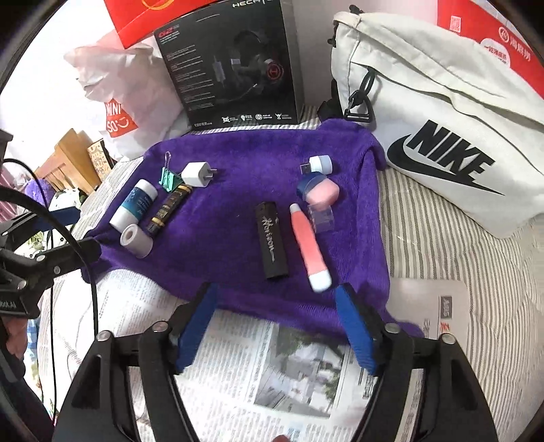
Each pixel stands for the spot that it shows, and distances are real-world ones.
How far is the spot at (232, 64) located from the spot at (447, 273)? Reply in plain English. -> About 38.2 cm apart.
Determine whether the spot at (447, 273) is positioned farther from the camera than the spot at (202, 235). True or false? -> False.
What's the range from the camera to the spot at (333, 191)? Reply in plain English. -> Close to 19.5 cm.
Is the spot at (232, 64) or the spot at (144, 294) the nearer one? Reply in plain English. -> Looks like the spot at (144, 294).
